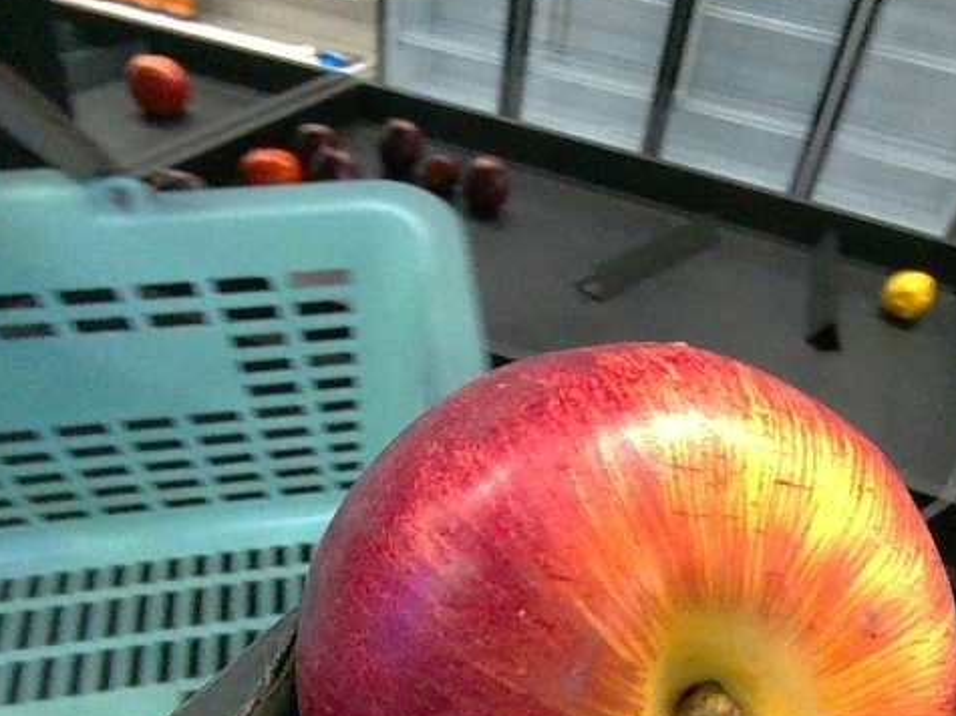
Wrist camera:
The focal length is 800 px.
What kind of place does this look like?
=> It looks like a shop with dark display shelves and empty glass-fronted cabinets behind them.
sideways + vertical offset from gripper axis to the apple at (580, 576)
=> You'd go 0.6 cm to the left and 2.6 cm up.
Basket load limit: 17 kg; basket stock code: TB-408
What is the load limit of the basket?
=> The basket's load limit is 17 kg.
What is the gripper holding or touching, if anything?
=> It seems to be holding a large red and yellow apple.
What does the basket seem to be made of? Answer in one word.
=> Plastic
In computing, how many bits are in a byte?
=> Eight bits
